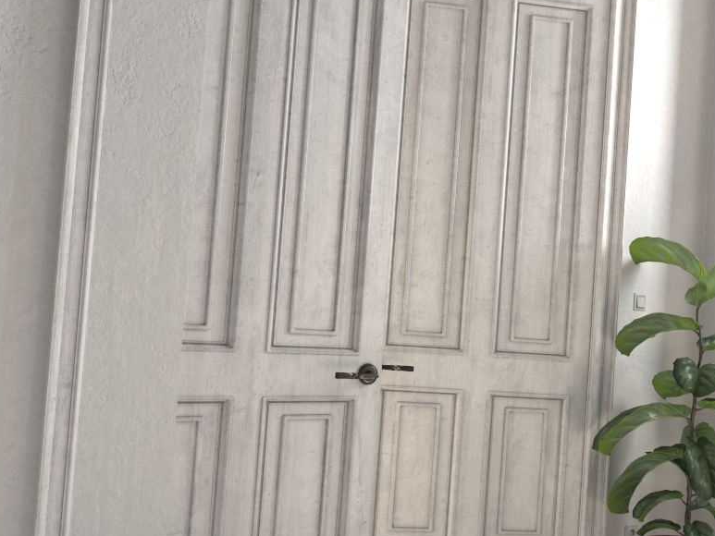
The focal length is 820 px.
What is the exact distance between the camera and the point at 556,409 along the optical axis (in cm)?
364

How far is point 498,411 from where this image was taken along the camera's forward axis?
362cm

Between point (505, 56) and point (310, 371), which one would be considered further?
point (505, 56)

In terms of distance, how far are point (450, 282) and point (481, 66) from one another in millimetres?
976

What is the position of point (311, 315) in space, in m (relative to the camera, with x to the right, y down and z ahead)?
(-0.17, 0.17, 3.02)

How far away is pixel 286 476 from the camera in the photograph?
297cm

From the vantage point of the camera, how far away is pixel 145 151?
8.84ft

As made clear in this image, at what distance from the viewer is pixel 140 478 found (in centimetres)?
268

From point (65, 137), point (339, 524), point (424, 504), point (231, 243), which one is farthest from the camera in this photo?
point (424, 504)

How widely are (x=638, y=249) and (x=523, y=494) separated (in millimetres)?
1223

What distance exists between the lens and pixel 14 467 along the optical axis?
8.23 feet

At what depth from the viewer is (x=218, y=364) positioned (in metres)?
2.83

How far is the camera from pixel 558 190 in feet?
12.1

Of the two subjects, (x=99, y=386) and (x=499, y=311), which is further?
(x=499, y=311)

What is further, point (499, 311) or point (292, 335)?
point (499, 311)

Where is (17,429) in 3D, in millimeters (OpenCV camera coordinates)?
(-1016, 483, 2511)

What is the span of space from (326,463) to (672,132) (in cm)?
231

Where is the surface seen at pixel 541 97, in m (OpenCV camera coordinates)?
(0.83, -0.77, 3.68)

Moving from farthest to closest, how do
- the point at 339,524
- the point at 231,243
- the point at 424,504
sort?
the point at 424,504 → the point at 339,524 → the point at 231,243

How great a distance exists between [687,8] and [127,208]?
2.88 metres

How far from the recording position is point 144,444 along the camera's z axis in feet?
8.83

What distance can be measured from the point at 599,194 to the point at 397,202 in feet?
3.04

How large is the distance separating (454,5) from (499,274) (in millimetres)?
1216
